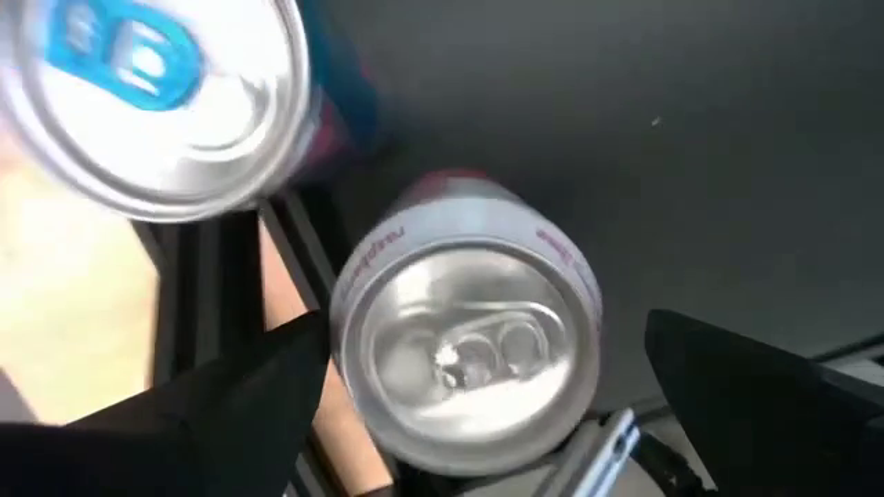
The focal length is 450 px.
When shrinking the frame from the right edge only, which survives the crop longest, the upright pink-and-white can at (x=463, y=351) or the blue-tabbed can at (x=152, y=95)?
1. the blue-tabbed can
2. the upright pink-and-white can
1.
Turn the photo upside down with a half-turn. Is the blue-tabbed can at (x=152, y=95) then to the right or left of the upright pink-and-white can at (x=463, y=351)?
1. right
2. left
1.
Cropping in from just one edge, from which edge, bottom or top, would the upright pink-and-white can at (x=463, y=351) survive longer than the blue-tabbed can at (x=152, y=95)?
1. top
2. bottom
1.
